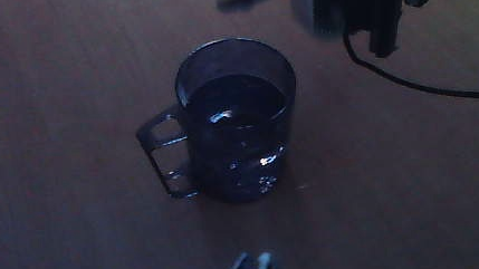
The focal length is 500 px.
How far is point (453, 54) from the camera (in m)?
0.486
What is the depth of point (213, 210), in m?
0.362
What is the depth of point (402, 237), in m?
0.365
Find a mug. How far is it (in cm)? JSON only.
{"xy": [233, 105], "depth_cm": 35.3}
